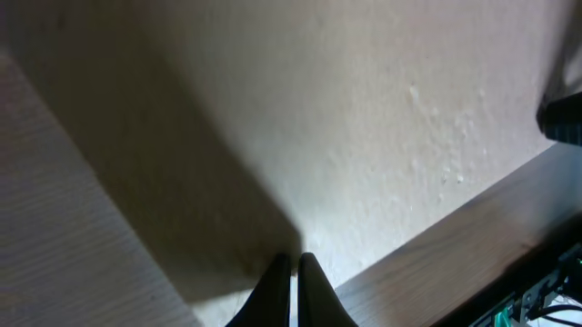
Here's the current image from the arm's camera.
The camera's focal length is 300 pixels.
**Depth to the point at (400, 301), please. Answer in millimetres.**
Depth: 311 mm.

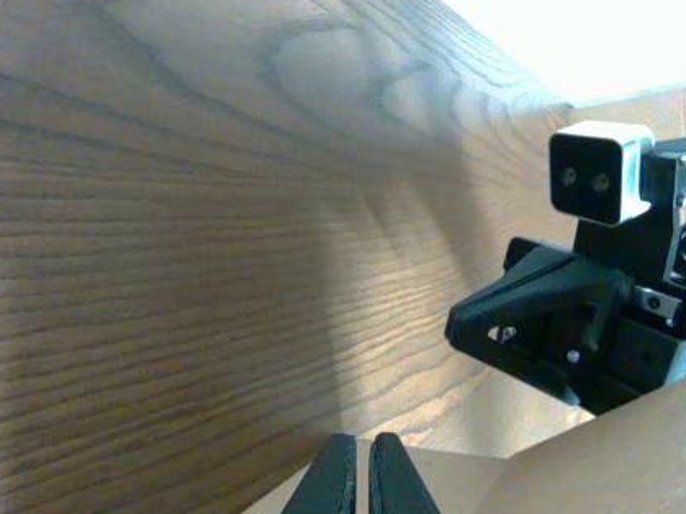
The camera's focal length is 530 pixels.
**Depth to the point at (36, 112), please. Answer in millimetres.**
Depth: 176 mm.

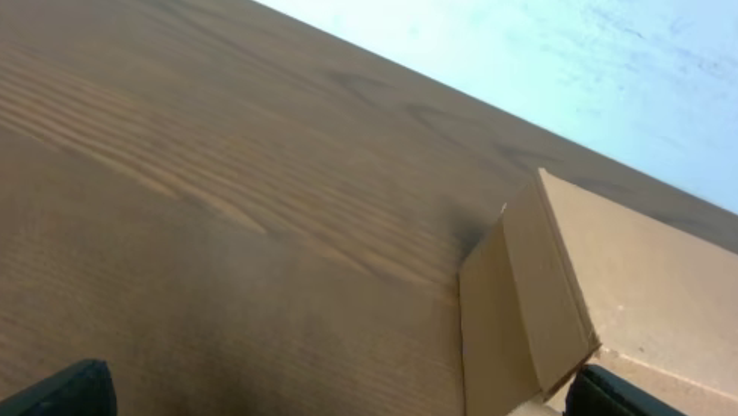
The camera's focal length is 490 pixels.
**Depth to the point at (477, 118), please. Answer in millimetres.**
Depth: 575 mm.

